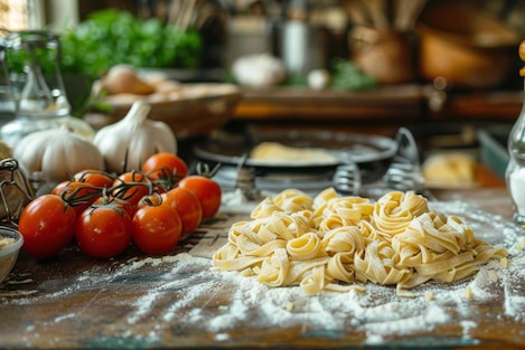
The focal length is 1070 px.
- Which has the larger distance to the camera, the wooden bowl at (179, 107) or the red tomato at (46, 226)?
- The wooden bowl.
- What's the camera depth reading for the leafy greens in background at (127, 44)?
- 199 cm.
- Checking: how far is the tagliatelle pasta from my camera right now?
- 101 cm.
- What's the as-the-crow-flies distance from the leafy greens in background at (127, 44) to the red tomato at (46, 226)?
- 102 cm.
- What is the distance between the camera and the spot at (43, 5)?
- 208 cm.
